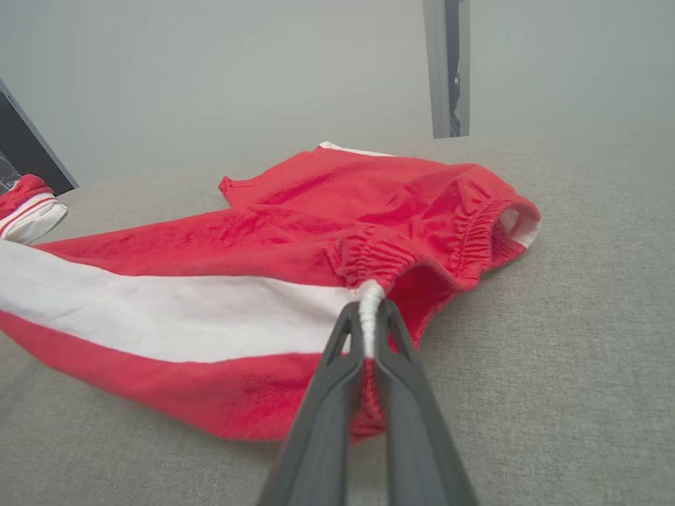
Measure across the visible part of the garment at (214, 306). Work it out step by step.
Actual size ≈ 26.9 cm
Endpoints: (19, 343), (523, 250)
Size in pixels = √((523 - 19)² + (343 - 250)²) = 513 px
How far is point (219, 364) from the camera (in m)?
0.129
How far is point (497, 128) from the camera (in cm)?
65.1
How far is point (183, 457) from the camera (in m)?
0.172
